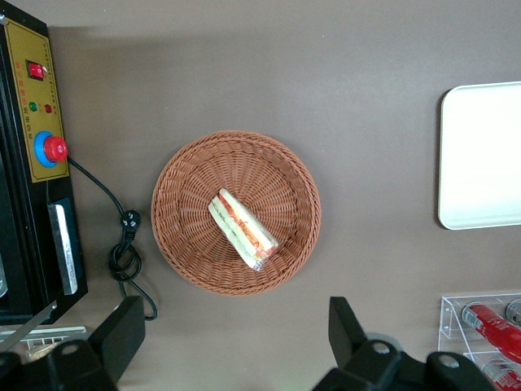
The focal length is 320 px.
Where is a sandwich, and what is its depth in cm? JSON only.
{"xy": [242, 231], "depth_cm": 50.7}
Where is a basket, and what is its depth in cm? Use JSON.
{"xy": [191, 204], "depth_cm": 57.9}
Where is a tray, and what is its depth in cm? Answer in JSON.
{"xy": [479, 155], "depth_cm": 58.5}
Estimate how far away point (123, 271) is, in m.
0.601
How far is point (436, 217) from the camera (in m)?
0.609
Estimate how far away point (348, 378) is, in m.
0.084
